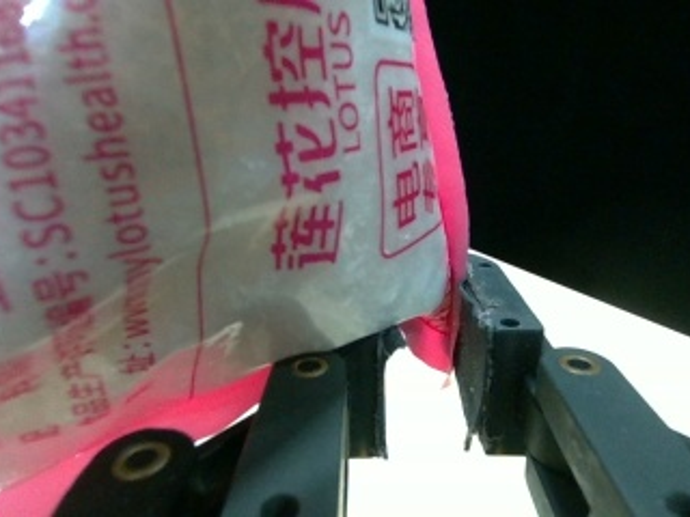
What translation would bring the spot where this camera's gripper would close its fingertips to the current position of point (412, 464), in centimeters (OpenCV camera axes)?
(1.1, 7.7, 7.8)

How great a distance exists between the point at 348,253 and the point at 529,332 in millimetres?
31

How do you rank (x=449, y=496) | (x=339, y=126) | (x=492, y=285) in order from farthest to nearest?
(x=449, y=496) > (x=492, y=285) > (x=339, y=126)

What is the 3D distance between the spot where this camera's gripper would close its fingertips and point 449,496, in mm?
110

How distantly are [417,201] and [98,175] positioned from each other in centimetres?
4.5

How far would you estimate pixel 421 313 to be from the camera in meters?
0.084

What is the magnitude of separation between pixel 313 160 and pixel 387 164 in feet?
0.039

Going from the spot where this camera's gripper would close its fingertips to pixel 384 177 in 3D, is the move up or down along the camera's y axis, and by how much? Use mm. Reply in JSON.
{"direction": "up", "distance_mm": 20}

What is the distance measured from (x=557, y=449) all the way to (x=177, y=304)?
58 mm

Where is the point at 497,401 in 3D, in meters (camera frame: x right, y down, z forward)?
(0.026, 0.024, 0.077)

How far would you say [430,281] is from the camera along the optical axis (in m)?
0.082

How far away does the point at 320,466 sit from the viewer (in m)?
0.053

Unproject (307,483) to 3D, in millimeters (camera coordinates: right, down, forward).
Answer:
(-4, 25, 51)

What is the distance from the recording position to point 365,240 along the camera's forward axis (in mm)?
72

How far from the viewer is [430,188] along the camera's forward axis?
0.076 meters

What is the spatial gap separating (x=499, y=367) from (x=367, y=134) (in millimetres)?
42

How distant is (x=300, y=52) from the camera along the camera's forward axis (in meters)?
0.058

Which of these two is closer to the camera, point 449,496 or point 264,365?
point 264,365

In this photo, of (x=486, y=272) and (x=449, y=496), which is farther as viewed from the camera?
(x=449, y=496)

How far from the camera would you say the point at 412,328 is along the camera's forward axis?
92 millimetres

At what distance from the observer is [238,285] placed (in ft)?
0.220

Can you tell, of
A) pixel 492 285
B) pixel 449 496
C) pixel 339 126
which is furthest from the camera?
pixel 449 496

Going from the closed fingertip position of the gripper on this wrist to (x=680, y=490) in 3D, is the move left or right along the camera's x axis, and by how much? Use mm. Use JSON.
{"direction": "right", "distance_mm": 17}

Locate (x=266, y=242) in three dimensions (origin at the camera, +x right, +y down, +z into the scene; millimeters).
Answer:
(-11, -2, 66)

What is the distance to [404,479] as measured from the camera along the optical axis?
18.4 centimetres
